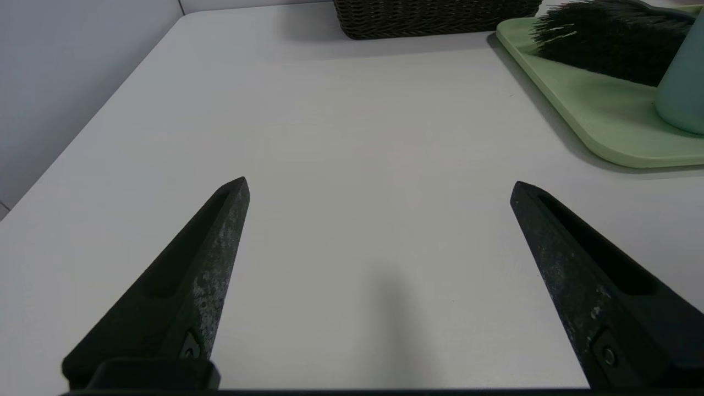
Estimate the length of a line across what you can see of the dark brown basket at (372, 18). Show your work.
Real size ≈ 19.7 cm
Opposite edges: (339, 19), (504, 19)
Apparent size = 504 - 339 = 165 px
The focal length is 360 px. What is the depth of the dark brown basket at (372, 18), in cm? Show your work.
Depth = focal length · real size / apparent size = 360 · 19.7 / 165 = 43.0 cm
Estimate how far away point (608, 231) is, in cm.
20.9
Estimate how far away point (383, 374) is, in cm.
16.1
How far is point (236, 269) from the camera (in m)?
0.21
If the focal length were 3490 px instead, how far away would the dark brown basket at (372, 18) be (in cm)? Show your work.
Depth = focal length · real size / apparent size = 3490 · 19.7 / 165 = 416.7 cm
